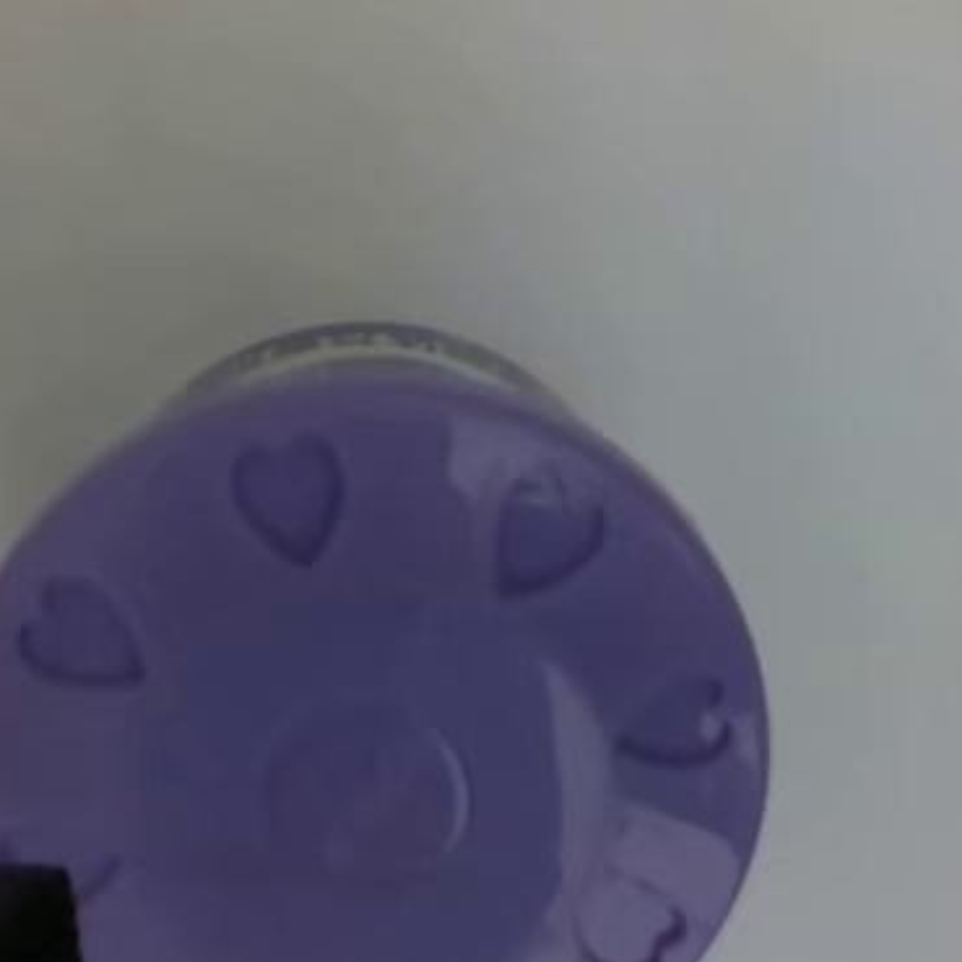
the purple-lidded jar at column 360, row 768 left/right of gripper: Left.
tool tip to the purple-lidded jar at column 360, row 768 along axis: 13 mm.
